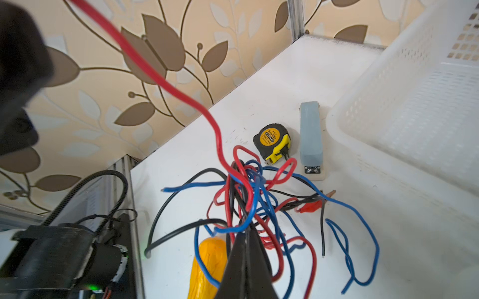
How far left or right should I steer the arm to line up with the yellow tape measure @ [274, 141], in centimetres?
Right: 6.0 centimetres.
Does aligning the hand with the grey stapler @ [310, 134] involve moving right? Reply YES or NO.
YES.
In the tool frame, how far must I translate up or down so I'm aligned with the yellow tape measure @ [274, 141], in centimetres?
Down: 5.2 centimetres.
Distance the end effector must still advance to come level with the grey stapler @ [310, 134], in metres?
0.190 metres.
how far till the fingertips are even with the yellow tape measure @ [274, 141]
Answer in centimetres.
23.2 centimetres.
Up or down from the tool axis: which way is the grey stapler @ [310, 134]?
Down.
